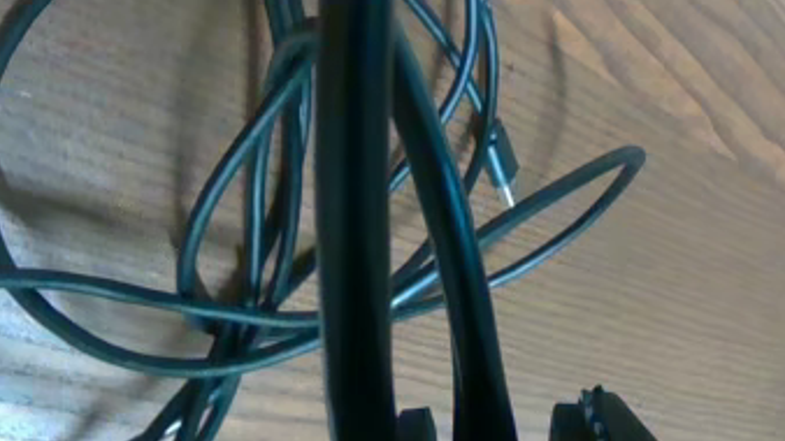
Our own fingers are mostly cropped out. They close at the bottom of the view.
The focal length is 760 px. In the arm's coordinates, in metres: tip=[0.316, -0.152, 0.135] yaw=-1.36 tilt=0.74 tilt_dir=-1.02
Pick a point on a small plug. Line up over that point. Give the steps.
Small plug: at (502, 163)
Spot straight below the gripper: (132, 194)
Error right in the picture ≈ 0.126 m
Error up in the picture ≈ -0.008 m (measured in the arm's xy plane; from this camera angle, the point appears above the landing spot)
Picture right, in the arm's axes = (cos(yaw), sin(yaw)) = (cos(-1.36), sin(-1.36)) = (0.209, -0.978)
Picture up, in the arm's axes = (-sin(yaw), cos(yaw)) = (0.978, 0.209)
Move = error right × picture right + error up × picture up = 0.126 × (0.209, -0.978) + (-0.008) × (0.978, 0.209) = (0.019, -0.125) m
Target = tip + move = (0.316, -0.152) + (0.019, -0.125) = (0.335, -0.277) m
Distance to move = √(0.019² + (-0.125)²) = 0.126 m
Already lined up (within 0.02 m)? 0.126 ≥ 0.02, so no
